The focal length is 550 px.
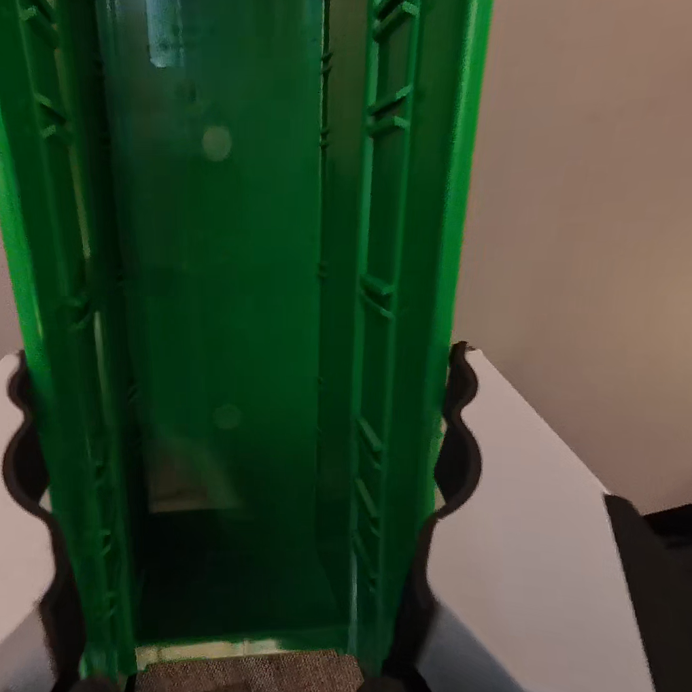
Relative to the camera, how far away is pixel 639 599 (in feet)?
0.245

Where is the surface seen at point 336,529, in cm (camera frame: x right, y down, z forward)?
(-0.7, 7.4, 21.2)

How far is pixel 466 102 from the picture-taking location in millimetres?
128

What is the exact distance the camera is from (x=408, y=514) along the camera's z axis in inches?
6.12

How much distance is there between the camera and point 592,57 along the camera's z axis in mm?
314

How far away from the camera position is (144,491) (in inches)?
8.40

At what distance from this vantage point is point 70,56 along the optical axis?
14.8cm

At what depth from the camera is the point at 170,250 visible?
200 millimetres

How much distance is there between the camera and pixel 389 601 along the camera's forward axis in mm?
169

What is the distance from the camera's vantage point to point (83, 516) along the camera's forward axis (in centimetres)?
13.7
